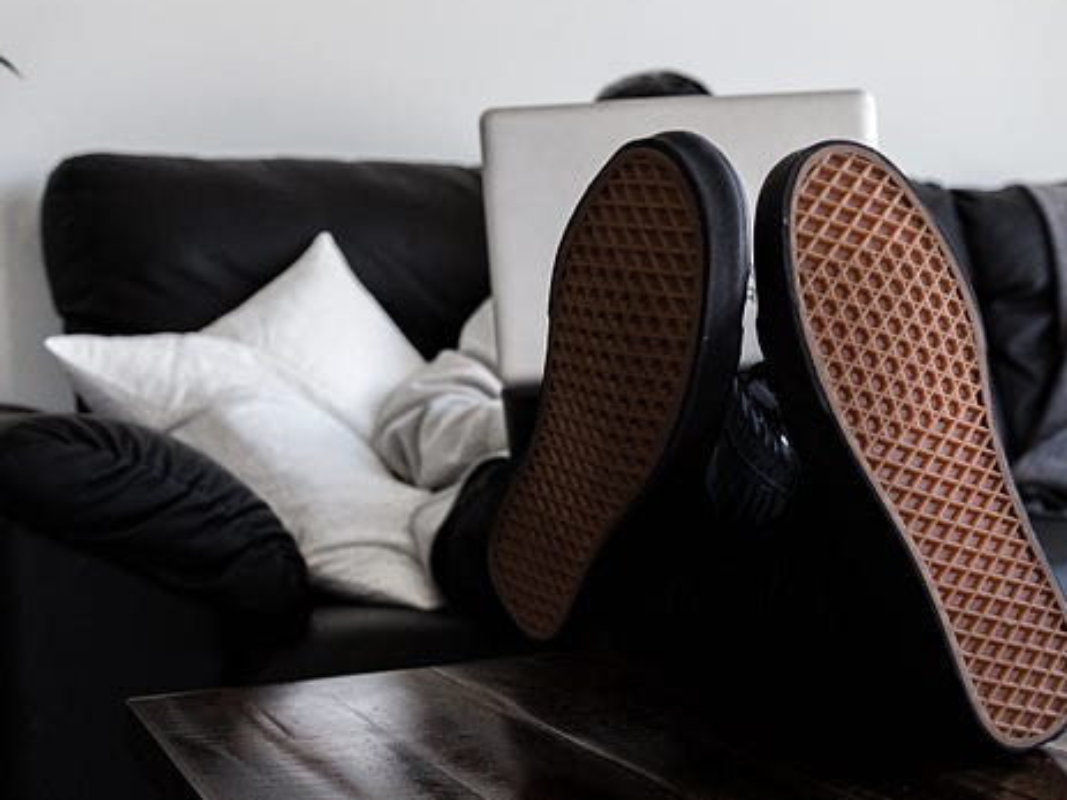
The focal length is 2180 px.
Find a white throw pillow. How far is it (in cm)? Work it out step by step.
Location: (286, 420)
Edge pixels: (74, 335), (439, 593)
Apparent span = sqrt((439 - 74)^2 + (593 - 335)^2) = 447 px
Physical span: about 50.5 cm
Depth = focal length * physical span / apparent span = 2180 * 50.5 / 447 = 246.3 cm
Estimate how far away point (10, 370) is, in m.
2.940
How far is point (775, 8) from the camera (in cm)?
355.4
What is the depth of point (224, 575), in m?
2.057
